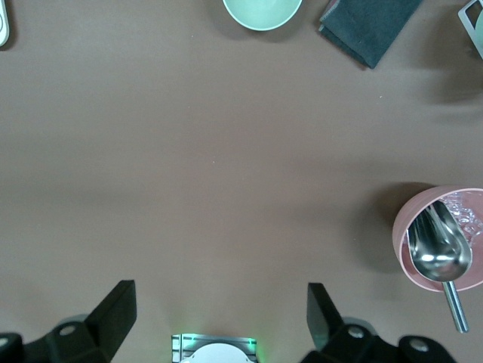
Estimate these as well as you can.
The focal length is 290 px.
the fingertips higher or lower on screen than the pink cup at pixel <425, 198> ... lower
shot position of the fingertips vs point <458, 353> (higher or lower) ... higher
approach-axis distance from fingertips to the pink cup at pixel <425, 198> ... 31.9cm
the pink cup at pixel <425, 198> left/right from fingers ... 31.7cm to the right
